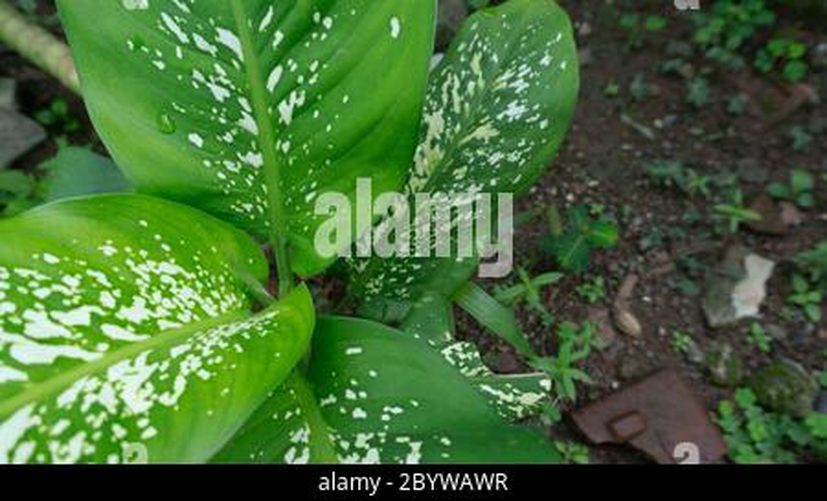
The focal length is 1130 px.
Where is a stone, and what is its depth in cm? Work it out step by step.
Location: (655, 421)
Endpoints: (572, 413), (723, 439)
Span in the image = √((723 - 572)² + (439 - 413)²) = 153 px
Actual span ≈ 12.6 cm
Depth = focal length × actual span / span in the image = 1130 × 12.6 / 153 = 93.1 cm
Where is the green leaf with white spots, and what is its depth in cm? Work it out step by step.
Location: (381, 410)
Endpoints: (267, 402), (550, 443)
Span in the image = √((550 - 267)² + (443 - 402)²) = 286 px
Actual span ≈ 15.7 cm
Depth = focal length × actual span / span in the image = 1130 × 15.7 / 286 = 62.0 cm
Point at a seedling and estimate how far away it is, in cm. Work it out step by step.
Location: (570, 358)
Endpoints: (557, 395), (587, 323)
Span in the image = √((587 - 557)² + (395 - 323)²) = 78 px
Actual span ≈ 6.2 cm
Depth = focal length × actual span / span in the image = 1130 × 6.2 / 78 = 89.8 cm
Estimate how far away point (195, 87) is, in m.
0.632
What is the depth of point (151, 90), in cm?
62.8
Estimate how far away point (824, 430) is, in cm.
90.7
